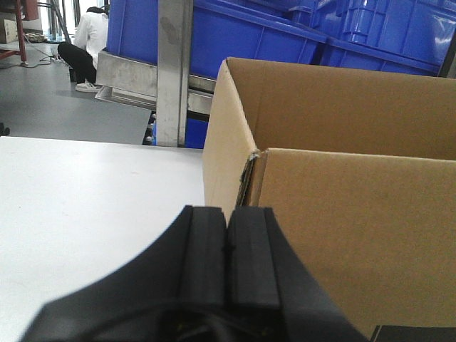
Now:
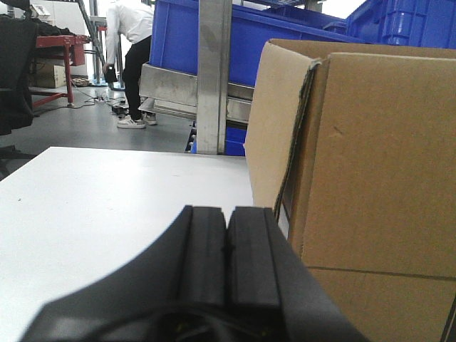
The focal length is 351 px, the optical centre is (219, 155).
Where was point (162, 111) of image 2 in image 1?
[121, 100]
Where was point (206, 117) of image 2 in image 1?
[167, 110]
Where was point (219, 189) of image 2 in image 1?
[177, 188]
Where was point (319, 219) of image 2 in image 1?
hidden
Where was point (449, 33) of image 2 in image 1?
[406, 32]
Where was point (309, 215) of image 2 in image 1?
hidden
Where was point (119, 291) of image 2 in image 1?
on the gripper
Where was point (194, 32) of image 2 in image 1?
[154, 20]
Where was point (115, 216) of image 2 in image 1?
[70, 223]
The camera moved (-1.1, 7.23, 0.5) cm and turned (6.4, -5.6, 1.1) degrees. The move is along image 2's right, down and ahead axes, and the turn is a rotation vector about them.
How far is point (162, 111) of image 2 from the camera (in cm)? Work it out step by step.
In image 1: (121, 100)
Lens distortion: small
With the camera's turn undone = (121, 100) rotated by (-6.4, 5.6, -1.1) degrees = (157, 142)
Shift in y = 142 - 111 = 31 px
Pixels from centre = 142 - 155 = -13 px
Depth = (focal length * move down - pixels from centre * move ahead) / shift = (351 * 7.23 - (-13) * 0.5) / 31 = (2537.73 - (-6.5)) / 31 = 2544.23 / 31 = 82.1 cm
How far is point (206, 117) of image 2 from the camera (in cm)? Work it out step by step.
In image 1: (167, 110)
Lens distortion: small
With the camera's turn undone = (167, 110) rotated by (-6.4, 5.6, -1.1) degrees = (202, 150)
Shift in y = 150 - 117 = 33 px
Pixels from centre = 150 - 155 = -5 px
Depth = (focal length * move down - pixels from centre * move ahead) / shift = (351 * 7.23 - (-5) * 0.5) / 33 = (2537.73 - (-2.5)) / 33 = 2540.23 / 33 = 77.0 cm
